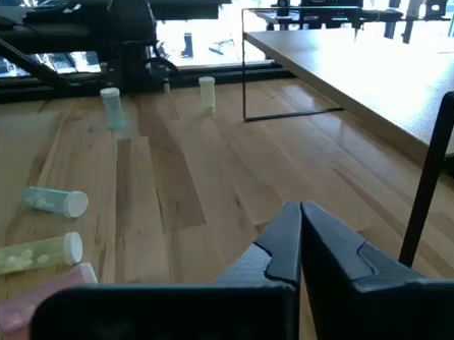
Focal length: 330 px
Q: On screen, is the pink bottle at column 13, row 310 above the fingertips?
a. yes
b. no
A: b
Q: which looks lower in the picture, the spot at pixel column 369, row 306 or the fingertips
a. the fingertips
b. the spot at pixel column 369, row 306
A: b
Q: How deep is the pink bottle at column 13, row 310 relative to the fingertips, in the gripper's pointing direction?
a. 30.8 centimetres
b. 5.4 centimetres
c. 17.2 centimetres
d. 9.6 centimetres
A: d
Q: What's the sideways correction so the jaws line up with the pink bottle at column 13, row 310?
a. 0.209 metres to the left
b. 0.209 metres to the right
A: a
